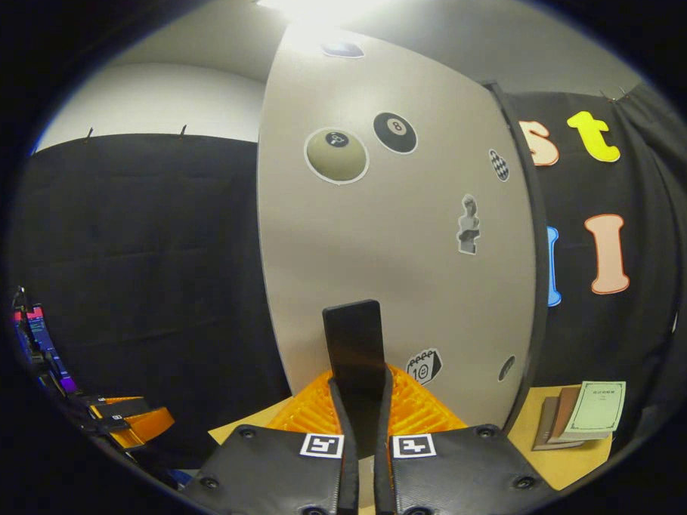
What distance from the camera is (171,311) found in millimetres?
418

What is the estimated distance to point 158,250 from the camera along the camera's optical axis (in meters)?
0.412

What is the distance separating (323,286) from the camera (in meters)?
0.117

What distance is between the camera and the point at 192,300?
45.4cm

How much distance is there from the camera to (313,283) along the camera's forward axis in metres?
0.115

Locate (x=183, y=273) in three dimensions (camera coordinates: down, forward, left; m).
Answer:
(0.036, 0.449, 0.355)

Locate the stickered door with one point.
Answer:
[394, 254]

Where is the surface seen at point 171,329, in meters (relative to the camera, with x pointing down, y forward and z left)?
(0.171, 0.410, 0.381)

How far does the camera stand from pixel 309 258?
115mm

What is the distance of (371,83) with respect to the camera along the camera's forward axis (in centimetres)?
13.0

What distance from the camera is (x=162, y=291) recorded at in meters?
0.410
